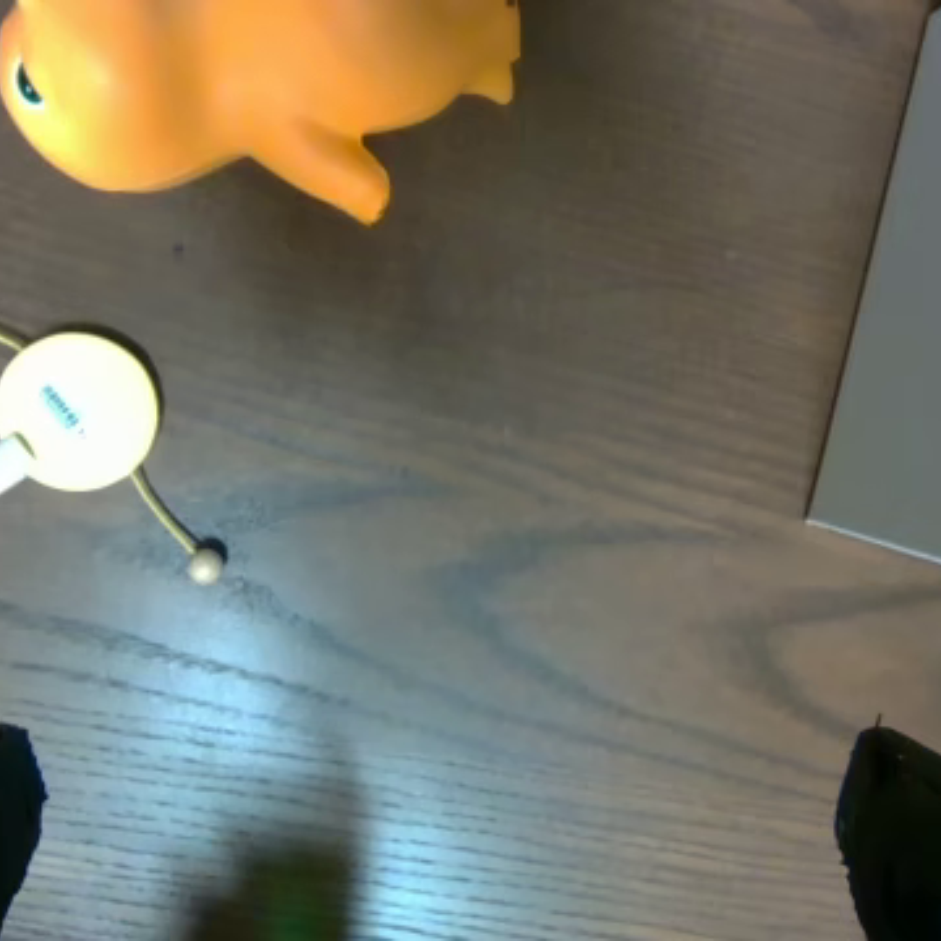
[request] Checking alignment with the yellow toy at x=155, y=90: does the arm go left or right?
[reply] left
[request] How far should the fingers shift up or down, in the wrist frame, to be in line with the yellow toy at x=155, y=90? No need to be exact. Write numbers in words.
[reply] up by six centimetres
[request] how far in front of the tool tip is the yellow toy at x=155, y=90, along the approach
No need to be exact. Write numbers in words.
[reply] sixteen centimetres
